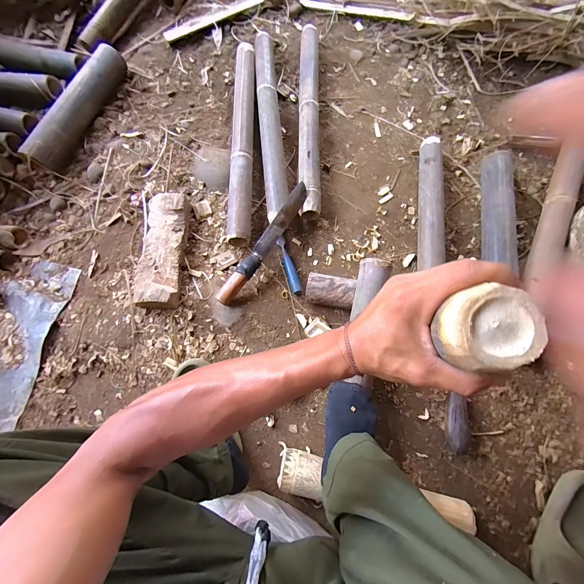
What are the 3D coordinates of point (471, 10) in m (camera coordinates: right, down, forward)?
(0.504, -0.789, 0.796)

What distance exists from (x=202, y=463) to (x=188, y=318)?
13.11 inches

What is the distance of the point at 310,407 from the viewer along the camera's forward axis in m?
0.633

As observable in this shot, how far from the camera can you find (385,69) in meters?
0.850

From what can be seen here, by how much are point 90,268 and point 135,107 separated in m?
0.530

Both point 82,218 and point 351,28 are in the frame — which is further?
point 351,28

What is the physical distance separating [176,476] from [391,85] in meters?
1.074

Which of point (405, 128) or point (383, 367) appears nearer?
point (383, 367)

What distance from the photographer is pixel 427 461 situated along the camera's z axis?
593 mm

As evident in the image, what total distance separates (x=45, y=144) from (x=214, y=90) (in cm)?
49.5

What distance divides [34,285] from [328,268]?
739 mm

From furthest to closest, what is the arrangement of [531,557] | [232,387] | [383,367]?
1. [531,557]
2. [232,387]
3. [383,367]

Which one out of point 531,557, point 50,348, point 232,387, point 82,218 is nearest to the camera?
point 232,387

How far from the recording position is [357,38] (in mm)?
896

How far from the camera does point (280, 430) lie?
2.045ft

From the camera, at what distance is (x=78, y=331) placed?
2.230ft

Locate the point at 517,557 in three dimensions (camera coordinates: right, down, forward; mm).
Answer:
(427, 503, 539)

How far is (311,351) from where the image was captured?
252 millimetres

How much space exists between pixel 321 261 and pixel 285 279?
0.341 ft

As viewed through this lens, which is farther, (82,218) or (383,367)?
(82,218)

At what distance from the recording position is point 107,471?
218 millimetres

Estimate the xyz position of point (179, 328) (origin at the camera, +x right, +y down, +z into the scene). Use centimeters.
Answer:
(-27.3, 8.7, 68.9)

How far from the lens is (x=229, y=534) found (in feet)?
1.256
